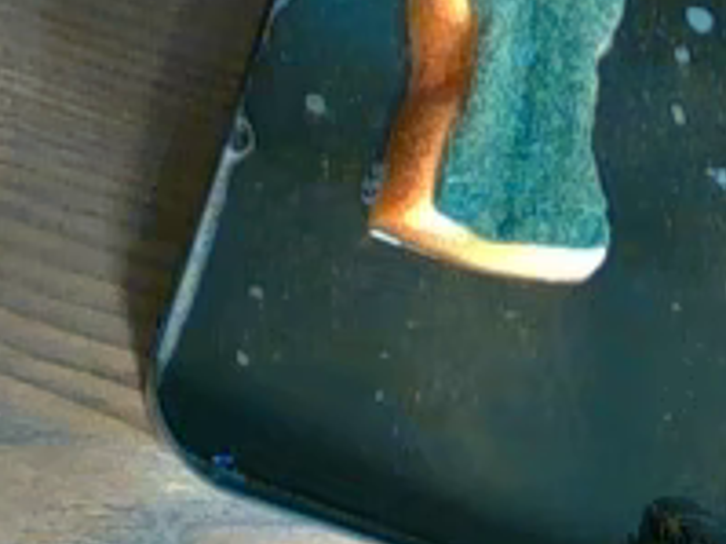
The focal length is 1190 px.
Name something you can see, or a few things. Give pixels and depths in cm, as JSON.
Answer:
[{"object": "green-and-orange sponge", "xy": [516, 93], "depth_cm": 30.2}]

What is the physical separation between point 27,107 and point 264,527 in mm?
116

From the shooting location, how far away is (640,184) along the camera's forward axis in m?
0.341

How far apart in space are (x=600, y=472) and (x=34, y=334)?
147 mm

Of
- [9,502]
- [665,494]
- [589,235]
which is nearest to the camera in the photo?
[9,502]

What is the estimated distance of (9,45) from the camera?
0.935 ft

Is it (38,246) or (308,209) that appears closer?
(38,246)

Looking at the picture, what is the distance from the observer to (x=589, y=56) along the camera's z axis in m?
0.310

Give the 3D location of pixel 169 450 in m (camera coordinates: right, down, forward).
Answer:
(-0.046, 0.042, 0.283)

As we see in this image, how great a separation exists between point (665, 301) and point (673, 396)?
0.025 meters

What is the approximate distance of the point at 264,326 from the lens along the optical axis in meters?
0.294

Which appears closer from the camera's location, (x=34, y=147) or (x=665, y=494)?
(x=34, y=147)

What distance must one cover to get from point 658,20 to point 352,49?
0.095 metres

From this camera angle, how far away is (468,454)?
0.309 metres

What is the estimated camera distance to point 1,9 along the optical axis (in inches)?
11.25

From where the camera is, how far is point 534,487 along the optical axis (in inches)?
12.36

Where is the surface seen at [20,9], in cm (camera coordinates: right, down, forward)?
(-8.7, -6.6, 28.8)

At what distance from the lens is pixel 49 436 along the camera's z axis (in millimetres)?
273
